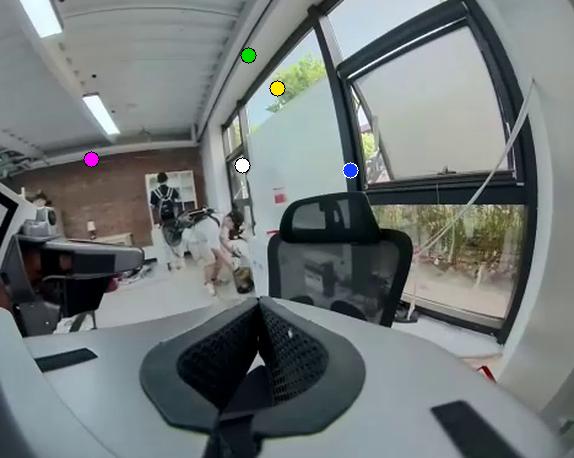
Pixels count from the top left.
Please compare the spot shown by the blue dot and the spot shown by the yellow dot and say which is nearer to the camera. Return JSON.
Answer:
{"result": "spot shown by the blue dot"}
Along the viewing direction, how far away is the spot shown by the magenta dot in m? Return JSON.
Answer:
{"result_m": 2.4}
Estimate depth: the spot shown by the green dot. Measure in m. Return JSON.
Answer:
{"result_m": 1.3}
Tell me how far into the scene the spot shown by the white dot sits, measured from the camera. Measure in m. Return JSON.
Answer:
{"result_m": 2.8}
